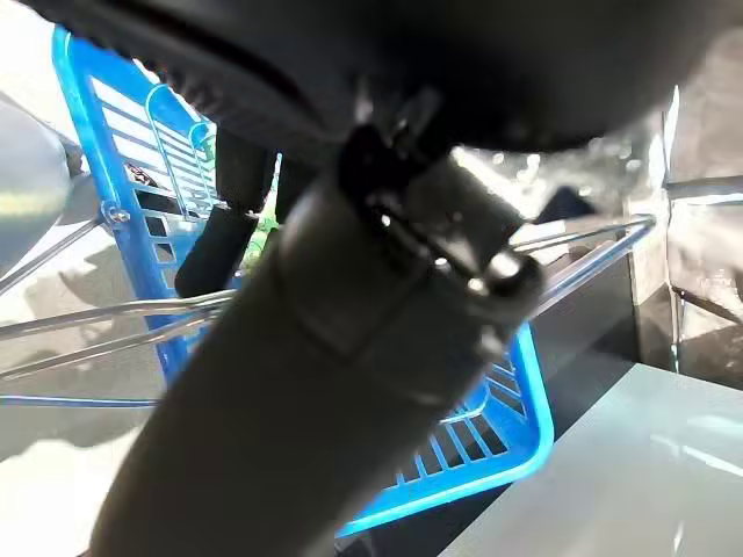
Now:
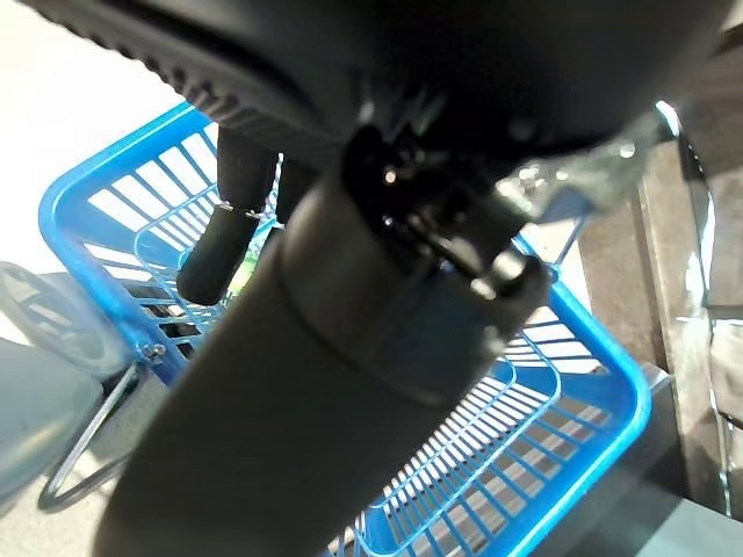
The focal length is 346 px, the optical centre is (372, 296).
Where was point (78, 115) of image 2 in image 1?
out of view
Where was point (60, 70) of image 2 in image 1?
out of view
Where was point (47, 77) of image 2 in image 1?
out of view
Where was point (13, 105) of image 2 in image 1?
out of view
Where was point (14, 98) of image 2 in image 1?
out of view
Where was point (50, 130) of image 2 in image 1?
out of view
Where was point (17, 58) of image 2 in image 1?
out of view
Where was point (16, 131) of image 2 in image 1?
out of view
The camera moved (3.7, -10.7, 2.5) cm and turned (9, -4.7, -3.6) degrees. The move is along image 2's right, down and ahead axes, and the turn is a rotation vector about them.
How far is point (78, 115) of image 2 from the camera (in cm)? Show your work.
Same point in image 1: out of view, so can't triangulate
Depth ≈ 36.5 cm
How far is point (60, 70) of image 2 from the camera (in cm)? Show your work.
Same point in image 1: out of view, so can't triangulate
Depth ≈ 35.6 cm
